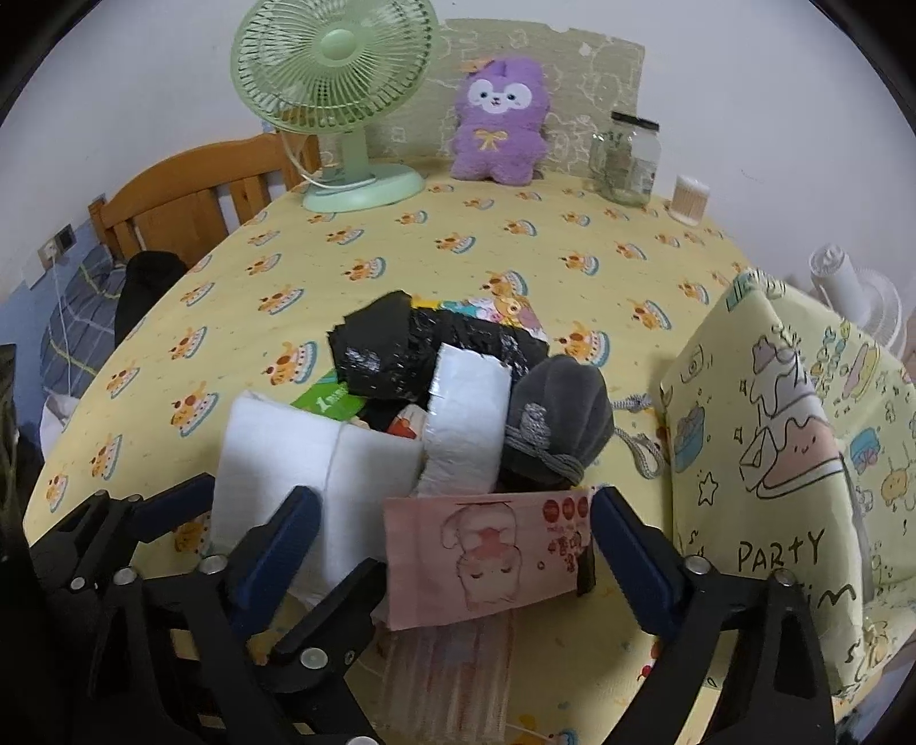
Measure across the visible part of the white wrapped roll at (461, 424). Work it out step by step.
Real span ≈ 2.8 cm
Edges: (426, 419), (503, 431)
Span in the image = √((503 − 426)² + (431 − 419)²) = 78 px
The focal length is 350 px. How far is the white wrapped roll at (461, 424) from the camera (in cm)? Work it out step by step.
Distance = focal length × real span ÷ span in the image = 350 × 2.8 ÷ 78 = 12.6 cm
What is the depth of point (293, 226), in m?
0.355
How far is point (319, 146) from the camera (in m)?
0.514
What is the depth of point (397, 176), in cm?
41.0
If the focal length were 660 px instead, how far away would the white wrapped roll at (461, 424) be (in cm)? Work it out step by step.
Distance = focal length × real span ÷ span in the image = 660 × 2.8 ÷ 78 = 23.7 cm
